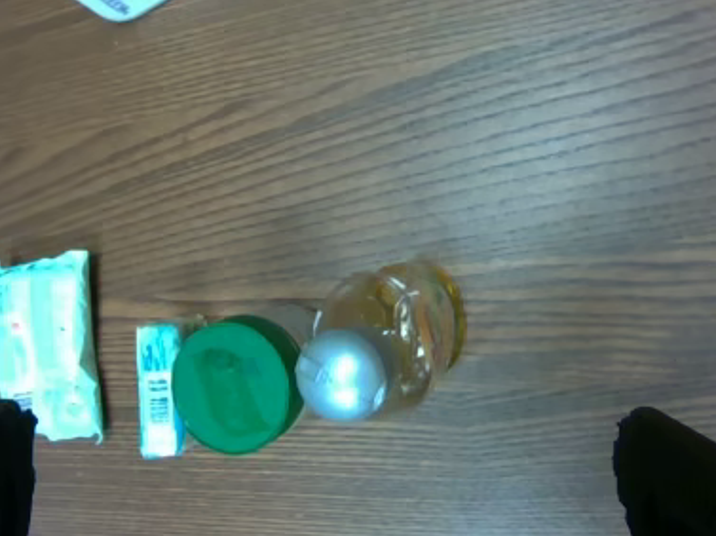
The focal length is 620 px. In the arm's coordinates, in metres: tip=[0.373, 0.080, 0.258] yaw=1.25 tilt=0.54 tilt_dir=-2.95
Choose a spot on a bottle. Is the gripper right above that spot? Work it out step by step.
Bottle: at (386, 344)
Where the gripper would land: (475, 289)
Error right in the image: about -0.019 m
Error up in the image: about -0.009 m
Image right, in the arm's axes = (cos(yaw), sin(yaw)) = (cos(1.25), sin(1.25)) = (0.315, 0.949)
Image up, in the arm's axes = (-sin(yaw), cos(yaw)) = (-0.949, 0.315)
Move = error right * image right + error up * image up = -0.019 * (0.315, 0.949) + (-0.009) * (-0.949, 0.315) = (0.003, -0.021) m
New position = tip + move = (0.373, 0.080) + (0.003, -0.021) = (0.376, 0.059) m
Distance to move = sqrt(0.003^2 + (-0.021)^2) = 0.021 m
Lined up (within 0.02 m)? 0.021 >= 0.02, so no
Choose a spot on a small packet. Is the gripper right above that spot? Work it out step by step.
Small packet: at (158, 337)
Where the gripper would land: (475, 289)
Error right in the image: about -0.175 m
Error up in the image: about -0.030 m
Image right, in the arm's axes = (cos(yaw), sin(yaw)) = (cos(1.25), sin(1.25)) = (0.315, 0.949)
Image up, in the arm's axes = (-sin(yaw), cos(yaw)) = (-0.949, 0.315)
Move = error right * image right + error up * image up = -0.175 * (0.315, 0.949) + (-0.030) * (-0.949, 0.315) = (-0.027, -0.176) m
New position = tip + move = (0.373, 0.080) + (-0.027, -0.176) = (0.346, -0.096) m
Distance to move = sqrt((-0.027)^2 + (-0.176)^2) = 0.178 m
Lined up (within 0.02 m)? 0.178 >= 0.02, so no
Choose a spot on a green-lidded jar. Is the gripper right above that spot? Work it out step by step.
Green-lidded jar: at (238, 400)
Where the gripper would land: (475, 289)
Error right in the image: about -0.108 m
Error up in the image: about -0.050 m
Image right, in the arm's axes = (cos(yaw), sin(yaw)) = (cos(1.25), sin(1.25)) = (0.315, 0.949)
Image up, in the arm's axes = (-sin(yaw), cos(yaw)) = (-0.949, 0.315)
Move = error right * image right + error up * image up = -0.108 * (0.315, 0.949) + (-0.050) * (-0.949, 0.315) = (0.013, -0.118) m
New position = tip + move = (0.373, 0.080) + (0.013, -0.118) = (0.386, -0.038) m
Distance to move = sqrt(0.013^2 + (-0.118)^2) = 0.119 m
Lined up (within 0.02 m)? 0.119 >= 0.02, so no
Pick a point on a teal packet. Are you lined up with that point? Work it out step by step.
Teal packet: at (38, 289)
Where the gripper would land: (475, 289)
Error right in the image: about -0.284 m
Error up in the image: about -0.008 m
Image right, in the arm's axes = (cos(yaw), sin(yaw)) = (cos(1.25), sin(1.25)) = (0.315, 0.949)
Image up, in the arm's axes = (-sin(yaw), cos(yaw)) = (-0.949, 0.315)
Move = error right * image right + error up * image up = -0.284 * (0.315, 0.949) + (-0.008) * (-0.949, 0.315) = (-0.082, -0.272) m
New position = tip + move = (0.373, 0.080) + (-0.082, -0.272) = (0.291, -0.192) m
Distance to move = sqrt((-0.082)^2 + (-0.272)^2) = 0.284 m
Lined up (within 0.02 m)? 0.284 >= 0.02, so no
